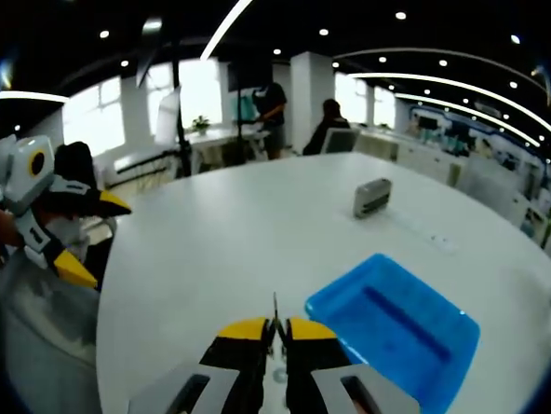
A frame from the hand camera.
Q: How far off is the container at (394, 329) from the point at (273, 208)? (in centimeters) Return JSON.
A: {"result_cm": 33.8}
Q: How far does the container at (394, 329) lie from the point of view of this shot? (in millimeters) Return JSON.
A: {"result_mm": 162}
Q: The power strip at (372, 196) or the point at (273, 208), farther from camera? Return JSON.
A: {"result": "point at (273, 208)"}
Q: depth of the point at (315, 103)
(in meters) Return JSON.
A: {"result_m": 3.369}
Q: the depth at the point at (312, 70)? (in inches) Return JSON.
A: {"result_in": 118.8}
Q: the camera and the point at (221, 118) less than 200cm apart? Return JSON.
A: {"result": false}
